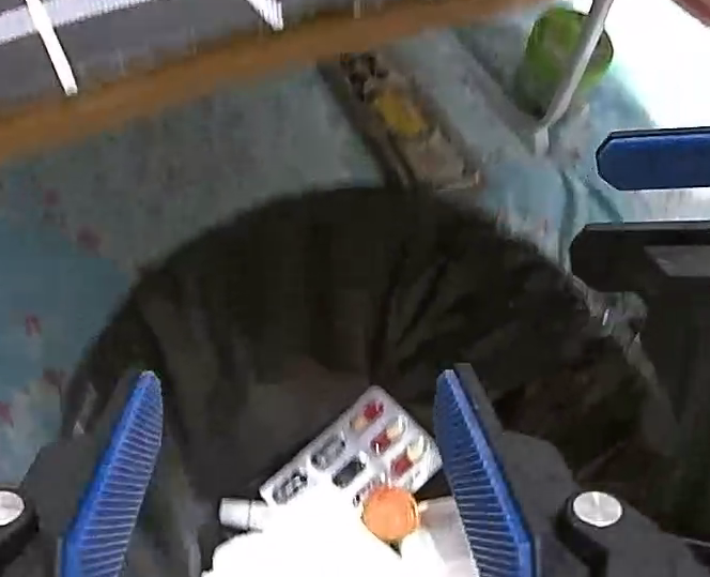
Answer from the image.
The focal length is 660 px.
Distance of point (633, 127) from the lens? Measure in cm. Approximately 58.1 centimeters.
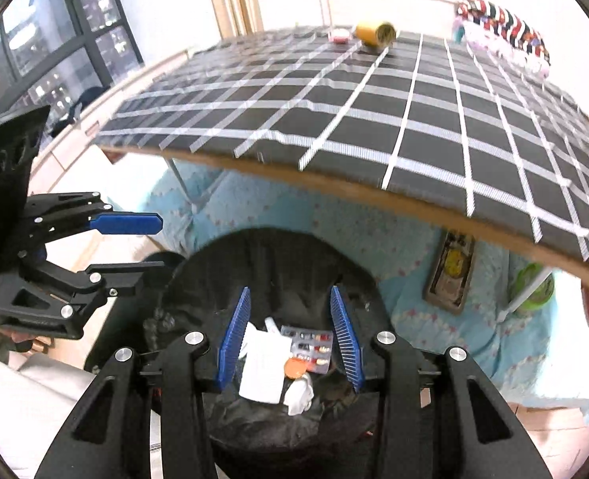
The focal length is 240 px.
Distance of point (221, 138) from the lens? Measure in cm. Approximately 17.4 centimeters.
